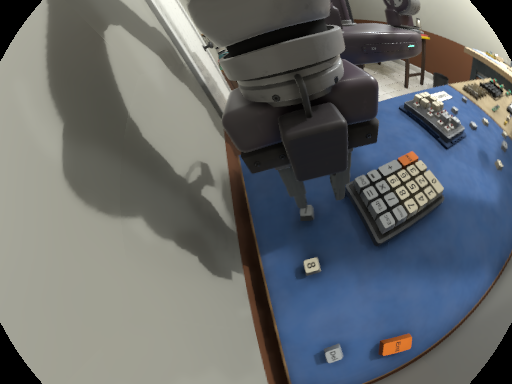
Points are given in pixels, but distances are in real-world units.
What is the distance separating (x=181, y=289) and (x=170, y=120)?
0.580 feet

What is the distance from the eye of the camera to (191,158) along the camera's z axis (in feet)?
0.649

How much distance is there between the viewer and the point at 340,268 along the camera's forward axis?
16.6 cm

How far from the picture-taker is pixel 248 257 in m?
0.247

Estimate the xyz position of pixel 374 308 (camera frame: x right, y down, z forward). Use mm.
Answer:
(126, 124, 124)

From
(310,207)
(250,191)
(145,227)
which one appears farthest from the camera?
(250,191)

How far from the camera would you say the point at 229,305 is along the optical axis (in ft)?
0.467

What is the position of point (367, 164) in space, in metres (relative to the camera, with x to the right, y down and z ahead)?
(0.169, -0.042, 0.222)

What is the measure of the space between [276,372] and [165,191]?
0.261m

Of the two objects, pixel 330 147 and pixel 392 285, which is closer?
pixel 330 147

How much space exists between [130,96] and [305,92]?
150mm

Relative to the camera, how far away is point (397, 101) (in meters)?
0.266

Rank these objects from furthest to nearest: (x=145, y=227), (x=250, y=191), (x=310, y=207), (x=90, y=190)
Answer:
(x=250, y=191)
(x=310, y=207)
(x=145, y=227)
(x=90, y=190)

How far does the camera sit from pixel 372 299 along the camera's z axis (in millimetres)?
131

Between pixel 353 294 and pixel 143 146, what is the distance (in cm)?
24.8

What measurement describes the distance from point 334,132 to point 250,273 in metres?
0.217

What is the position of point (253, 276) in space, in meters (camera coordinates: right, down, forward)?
(-0.004, 0.123, 0.232)

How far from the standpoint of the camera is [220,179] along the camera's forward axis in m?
0.270

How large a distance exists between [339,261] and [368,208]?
0.069m

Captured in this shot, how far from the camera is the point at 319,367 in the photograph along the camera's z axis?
0.351 ft

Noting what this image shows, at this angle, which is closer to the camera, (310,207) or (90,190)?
(90,190)

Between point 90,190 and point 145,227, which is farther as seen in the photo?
point 145,227

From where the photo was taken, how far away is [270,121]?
0.290ft
